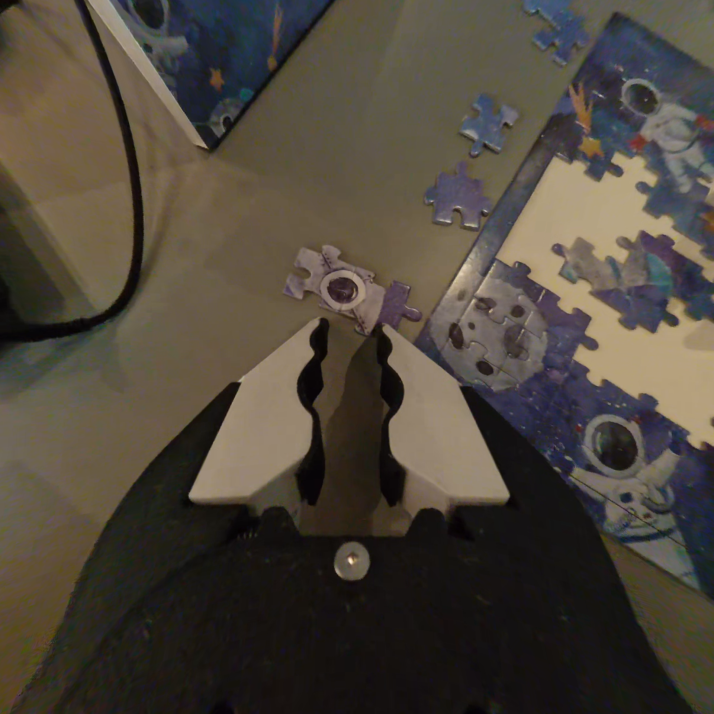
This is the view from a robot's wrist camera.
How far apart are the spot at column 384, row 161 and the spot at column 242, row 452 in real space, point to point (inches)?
approx 6.8 in
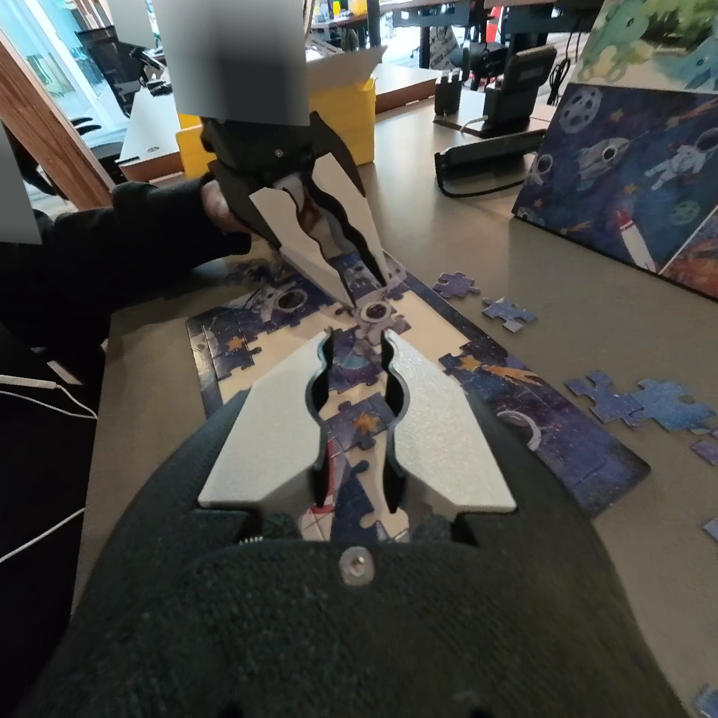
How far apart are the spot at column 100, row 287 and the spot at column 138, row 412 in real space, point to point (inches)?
approx 7.2 in
